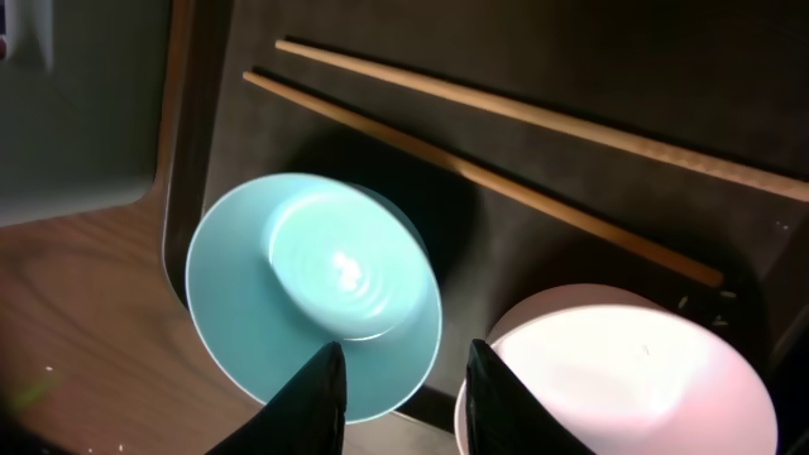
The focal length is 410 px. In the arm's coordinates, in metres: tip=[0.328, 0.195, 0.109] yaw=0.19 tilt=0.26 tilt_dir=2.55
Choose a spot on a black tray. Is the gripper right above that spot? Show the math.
Black tray: pixel (684, 71)
Where the gripper would land: (445, 239)
Gap right in the picture ≈ 0.097 m
Gap up in the picture ≈ 0.078 m
Picture right, in the arm's axes = (cos(yaw), sin(yaw)) = (cos(0.19), sin(0.19)) = (0.982, 0.189)
Picture up, in the arm's axes = (-sin(yaw), cos(yaw)) = (-0.189, 0.982)
Move = gap right · picture right + gap up · picture up = 0.097 · (0.982, 0.189) + 0.078 · (-0.189, 0.982) = (0.081, 0.095) m
Target = tip + move = (0.328, 0.195) + (0.081, 0.095) = (0.409, 0.290) m
Length of the move = √(0.081² + 0.095²) = 0.125 m
Lined up (within 0.02 m)? 0.125 ≥ 0.02, so no
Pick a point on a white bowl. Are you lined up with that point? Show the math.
White bowl: pixel (638, 379)
Where the gripper would land: (445, 239)
Gap right in the picture ≈ 0.097 m
Gap up in the picture ≈ -0.063 m
Picture right, in the arm's axes = (cos(yaw), sin(yaw)) = (cos(0.19), sin(0.19)) = (0.982, 0.189)
Picture up, in the arm's axes = (-sin(yaw), cos(yaw)) = (-0.189, 0.982)
Move = gap right · picture right + gap up · picture up = 0.097 · (0.982, 0.189) + (-0.063) · (-0.189, 0.982) = (0.107, -0.044) m
Target = tip + move = (0.328, 0.195) + (0.107, -0.044) = (0.435, 0.151) m
Length of the move = √(0.107² + (-0.044)²) = 0.116 m
Lined up (within 0.02 m)? 0.116 ≥ 0.02, so no
